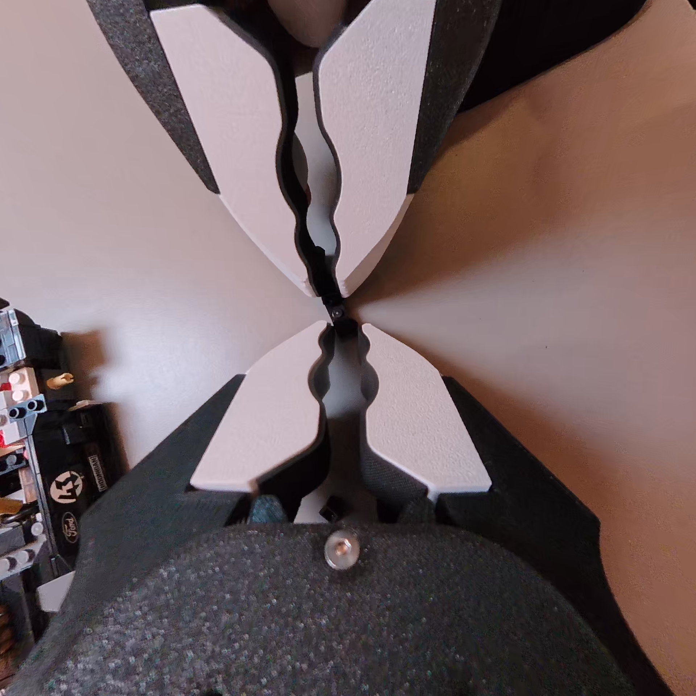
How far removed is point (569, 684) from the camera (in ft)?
0.121

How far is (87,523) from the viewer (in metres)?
0.120

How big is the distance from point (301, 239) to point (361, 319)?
5.3cm

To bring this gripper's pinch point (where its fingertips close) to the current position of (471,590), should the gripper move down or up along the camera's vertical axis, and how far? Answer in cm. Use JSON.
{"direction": "down", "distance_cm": 4.6}

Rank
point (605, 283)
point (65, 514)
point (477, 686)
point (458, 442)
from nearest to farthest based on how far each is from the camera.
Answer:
point (477, 686) → point (458, 442) → point (65, 514) → point (605, 283)

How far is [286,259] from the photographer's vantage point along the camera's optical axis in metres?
0.113

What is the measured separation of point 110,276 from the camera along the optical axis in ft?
0.523

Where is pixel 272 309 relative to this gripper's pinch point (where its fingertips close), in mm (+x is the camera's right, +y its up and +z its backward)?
(-38, 11, -9)

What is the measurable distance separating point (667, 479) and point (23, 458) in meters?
0.291

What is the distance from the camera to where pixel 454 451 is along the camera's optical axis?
71mm

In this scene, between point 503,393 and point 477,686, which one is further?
point 503,393

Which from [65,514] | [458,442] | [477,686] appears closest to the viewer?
[477,686]

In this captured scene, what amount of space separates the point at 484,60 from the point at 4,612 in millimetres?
317

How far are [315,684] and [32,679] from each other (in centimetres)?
3.8

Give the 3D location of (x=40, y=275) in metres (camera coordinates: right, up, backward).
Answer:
(-0.170, 0.040, -0.161)

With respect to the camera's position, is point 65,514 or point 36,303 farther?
point 36,303

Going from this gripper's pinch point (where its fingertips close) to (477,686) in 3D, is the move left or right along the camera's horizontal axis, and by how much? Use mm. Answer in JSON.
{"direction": "right", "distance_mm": 17}

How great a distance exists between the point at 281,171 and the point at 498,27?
0.505 feet

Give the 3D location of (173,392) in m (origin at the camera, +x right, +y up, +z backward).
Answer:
(-0.088, -0.023, -0.148)

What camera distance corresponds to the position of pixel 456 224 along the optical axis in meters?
0.154

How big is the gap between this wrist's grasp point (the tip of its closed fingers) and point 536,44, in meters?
0.178

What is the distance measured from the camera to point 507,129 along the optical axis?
160 mm

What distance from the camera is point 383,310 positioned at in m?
0.149

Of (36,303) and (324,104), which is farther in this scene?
(36,303)

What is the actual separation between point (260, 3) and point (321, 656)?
0.144 meters

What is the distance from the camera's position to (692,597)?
0.405ft

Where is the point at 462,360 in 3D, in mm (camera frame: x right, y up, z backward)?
(56, -6, -144)
